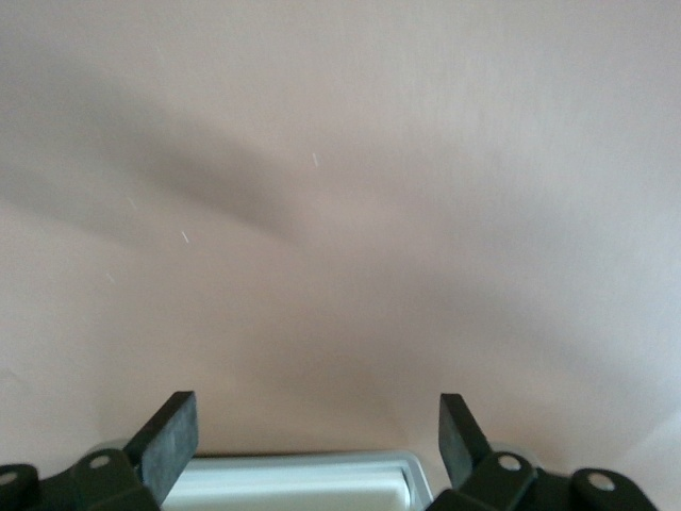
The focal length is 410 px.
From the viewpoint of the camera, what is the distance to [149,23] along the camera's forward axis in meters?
0.201

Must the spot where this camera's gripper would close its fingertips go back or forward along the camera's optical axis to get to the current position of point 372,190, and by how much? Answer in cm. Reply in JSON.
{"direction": "forward", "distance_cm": 9.5}

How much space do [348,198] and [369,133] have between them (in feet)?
0.138

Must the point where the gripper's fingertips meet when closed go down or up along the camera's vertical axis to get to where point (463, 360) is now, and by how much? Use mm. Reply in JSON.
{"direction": "down", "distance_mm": 22}

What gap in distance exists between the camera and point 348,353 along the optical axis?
12.84 inches

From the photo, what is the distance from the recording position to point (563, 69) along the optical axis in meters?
0.237

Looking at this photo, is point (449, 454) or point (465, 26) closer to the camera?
point (449, 454)

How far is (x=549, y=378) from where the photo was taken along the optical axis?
14.63 inches

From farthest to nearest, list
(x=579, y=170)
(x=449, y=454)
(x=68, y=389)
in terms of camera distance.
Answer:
(x=68, y=389) > (x=579, y=170) > (x=449, y=454)

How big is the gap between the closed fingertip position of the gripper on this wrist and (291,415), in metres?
0.206

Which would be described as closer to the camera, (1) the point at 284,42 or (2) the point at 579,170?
(1) the point at 284,42

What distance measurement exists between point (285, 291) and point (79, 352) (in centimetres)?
15.6

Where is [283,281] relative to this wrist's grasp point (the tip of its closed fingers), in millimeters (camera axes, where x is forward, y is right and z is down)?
(121, -31, -47)

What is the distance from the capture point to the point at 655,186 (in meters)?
0.284

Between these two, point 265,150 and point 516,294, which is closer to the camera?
point 265,150

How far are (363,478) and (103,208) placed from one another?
31.2 centimetres

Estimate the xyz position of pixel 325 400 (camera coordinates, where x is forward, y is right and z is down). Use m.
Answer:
(0.349, -0.016, 0.119)

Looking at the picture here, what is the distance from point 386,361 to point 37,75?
289 millimetres

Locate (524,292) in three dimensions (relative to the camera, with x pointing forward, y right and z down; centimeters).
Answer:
(31.7, 13.9, 2.5)

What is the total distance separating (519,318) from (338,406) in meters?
0.167

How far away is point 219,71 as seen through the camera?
0.707 feet

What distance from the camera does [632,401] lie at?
1.330 feet

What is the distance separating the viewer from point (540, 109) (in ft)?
0.810

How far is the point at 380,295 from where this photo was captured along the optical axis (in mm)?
301

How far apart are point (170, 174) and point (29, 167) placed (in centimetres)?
7.5

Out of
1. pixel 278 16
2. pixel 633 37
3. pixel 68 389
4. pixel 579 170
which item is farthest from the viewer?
pixel 68 389

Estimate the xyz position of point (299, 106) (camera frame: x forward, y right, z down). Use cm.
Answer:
(22.9, -2.5, -8.5)
